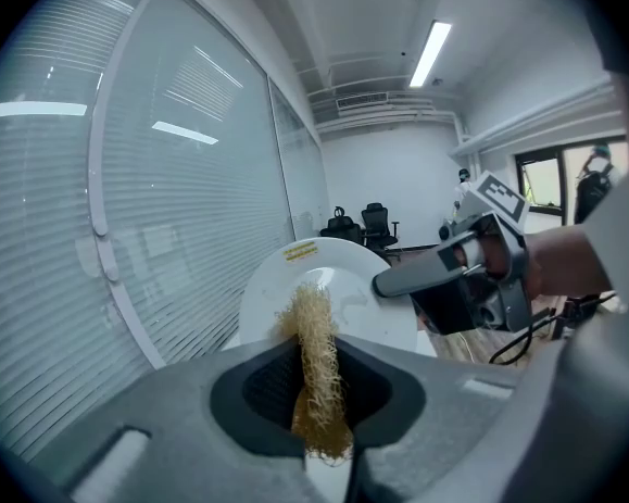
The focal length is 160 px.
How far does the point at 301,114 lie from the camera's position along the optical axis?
177.4cm

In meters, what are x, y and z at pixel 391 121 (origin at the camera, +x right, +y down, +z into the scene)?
(1.420, -2.417, 2.425)

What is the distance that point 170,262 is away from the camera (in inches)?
14.21

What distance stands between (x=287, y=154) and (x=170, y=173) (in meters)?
1.067

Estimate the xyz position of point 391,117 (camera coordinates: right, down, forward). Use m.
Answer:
(1.407, -2.455, 2.378)

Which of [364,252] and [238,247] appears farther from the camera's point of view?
[238,247]

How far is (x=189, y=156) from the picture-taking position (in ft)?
1.387

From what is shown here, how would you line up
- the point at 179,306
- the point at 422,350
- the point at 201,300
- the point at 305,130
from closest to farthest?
the point at 422,350
the point at 179,306
the point at 201,300
the point at 305,130

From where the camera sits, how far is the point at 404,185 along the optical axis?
9.604ft

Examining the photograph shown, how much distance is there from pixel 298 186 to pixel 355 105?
2.202m

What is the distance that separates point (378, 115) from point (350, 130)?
72.9 centimetres

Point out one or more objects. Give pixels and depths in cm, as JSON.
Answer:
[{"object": "scrubber", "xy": [316, 347], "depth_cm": 8.4}, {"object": "plate", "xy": [347, 277], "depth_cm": 15.4}]

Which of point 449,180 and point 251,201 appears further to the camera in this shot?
point 449,180

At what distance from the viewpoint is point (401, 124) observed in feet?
8.786

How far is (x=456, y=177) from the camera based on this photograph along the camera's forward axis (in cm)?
263.7

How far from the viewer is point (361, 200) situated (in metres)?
3.165

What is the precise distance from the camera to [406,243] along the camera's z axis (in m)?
3.159

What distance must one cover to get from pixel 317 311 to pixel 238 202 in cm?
70.9
